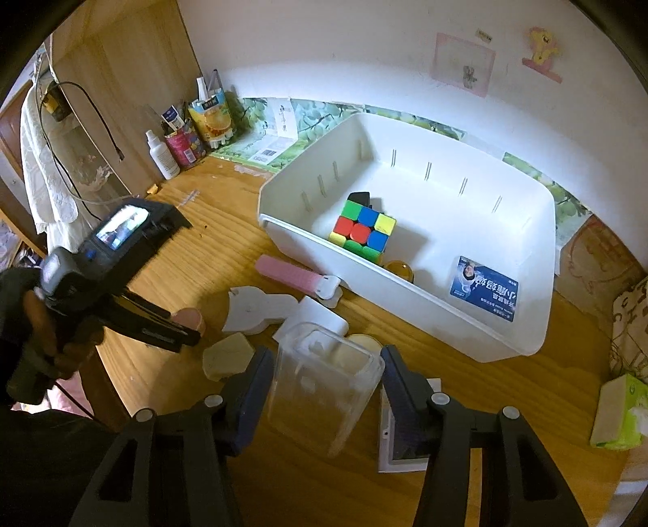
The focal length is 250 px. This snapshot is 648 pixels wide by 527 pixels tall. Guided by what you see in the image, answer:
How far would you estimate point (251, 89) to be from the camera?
0.37m

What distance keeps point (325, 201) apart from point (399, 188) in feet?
0.37

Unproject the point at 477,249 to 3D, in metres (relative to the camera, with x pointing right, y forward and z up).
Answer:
(0.194, 0.282, 0.048)

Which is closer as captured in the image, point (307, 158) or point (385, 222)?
point (385, 222)

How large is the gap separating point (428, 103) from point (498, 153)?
11.3 cm

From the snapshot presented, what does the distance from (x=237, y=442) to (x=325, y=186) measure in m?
0.34

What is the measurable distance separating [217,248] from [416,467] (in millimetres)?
357

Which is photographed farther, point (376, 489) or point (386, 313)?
point (386, 313)

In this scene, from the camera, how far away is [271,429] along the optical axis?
21.8 centimetres

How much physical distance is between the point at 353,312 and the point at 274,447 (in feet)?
0.55

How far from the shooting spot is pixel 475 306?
0.22 meters

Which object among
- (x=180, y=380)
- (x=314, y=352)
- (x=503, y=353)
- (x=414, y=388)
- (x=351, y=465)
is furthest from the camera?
(x=180, y=380)

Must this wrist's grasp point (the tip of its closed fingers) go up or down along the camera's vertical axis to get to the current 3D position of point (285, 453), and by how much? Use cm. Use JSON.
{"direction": "down", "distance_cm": 12.9}

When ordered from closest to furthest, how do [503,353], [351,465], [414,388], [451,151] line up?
[414,388] → [503,353] → [351,465] → [451,151]

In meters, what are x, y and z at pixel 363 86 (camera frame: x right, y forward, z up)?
(0.051, 0.271, 0.288)

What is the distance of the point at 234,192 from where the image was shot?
38.6 cm

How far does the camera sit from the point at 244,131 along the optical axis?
48.8 cm

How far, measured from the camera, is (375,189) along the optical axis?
0.34 m

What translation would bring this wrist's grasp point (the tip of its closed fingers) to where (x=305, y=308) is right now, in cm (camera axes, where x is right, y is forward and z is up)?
(-2.3, 11.3, 1.5)

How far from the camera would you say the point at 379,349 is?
0.754 ft

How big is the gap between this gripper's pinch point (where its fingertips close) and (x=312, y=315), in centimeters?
11.1

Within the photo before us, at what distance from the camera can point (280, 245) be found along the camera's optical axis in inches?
11.04

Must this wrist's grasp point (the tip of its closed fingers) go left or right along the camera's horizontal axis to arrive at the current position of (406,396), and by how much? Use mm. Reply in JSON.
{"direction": "right", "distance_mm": 26}

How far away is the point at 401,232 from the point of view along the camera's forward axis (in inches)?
12.03

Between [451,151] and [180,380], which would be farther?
[451,151]

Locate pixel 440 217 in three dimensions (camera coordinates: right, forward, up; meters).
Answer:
(0.155, 0.311, 0.096)

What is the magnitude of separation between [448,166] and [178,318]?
0.41 m
